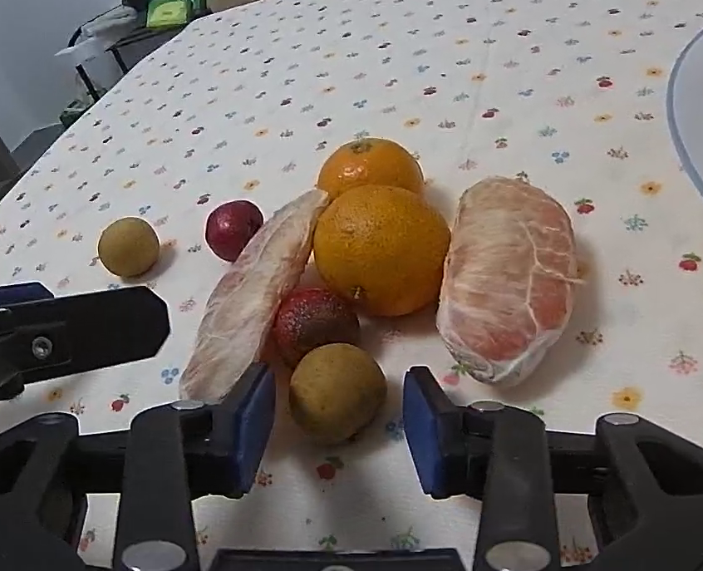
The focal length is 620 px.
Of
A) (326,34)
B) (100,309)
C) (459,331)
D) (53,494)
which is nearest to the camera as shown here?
(53,494)

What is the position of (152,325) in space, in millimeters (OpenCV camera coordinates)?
(-49, 10, 149)

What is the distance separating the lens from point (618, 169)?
0.214 m

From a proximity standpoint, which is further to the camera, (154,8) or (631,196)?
(154,8)

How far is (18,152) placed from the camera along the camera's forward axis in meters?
2.596

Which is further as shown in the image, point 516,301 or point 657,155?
point 657,155

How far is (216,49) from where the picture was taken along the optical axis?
467 millimetres

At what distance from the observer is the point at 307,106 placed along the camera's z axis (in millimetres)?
334

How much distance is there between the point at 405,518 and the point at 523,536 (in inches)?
3.63

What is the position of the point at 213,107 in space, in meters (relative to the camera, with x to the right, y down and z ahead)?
(-0.088, -0.112, 0.376)

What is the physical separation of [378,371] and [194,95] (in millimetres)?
302

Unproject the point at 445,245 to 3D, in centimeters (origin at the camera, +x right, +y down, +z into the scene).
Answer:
(2.8, -1.2, 18.3)

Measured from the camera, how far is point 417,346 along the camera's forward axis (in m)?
0.189

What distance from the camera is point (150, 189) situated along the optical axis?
1.063 ft

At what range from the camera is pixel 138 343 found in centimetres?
14.7

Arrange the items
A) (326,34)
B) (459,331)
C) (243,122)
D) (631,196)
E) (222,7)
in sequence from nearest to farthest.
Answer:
(459,331) → (631,196) → (243,122) → (326,34) → (222,7)

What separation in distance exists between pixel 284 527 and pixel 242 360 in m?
0.049

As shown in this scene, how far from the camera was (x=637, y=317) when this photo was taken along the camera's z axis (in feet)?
0.551

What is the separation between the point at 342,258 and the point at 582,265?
77mm

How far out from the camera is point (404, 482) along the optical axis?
158 mm

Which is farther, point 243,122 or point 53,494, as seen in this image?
point 243,122

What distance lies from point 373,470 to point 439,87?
207mm

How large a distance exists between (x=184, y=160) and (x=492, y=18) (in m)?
0.203
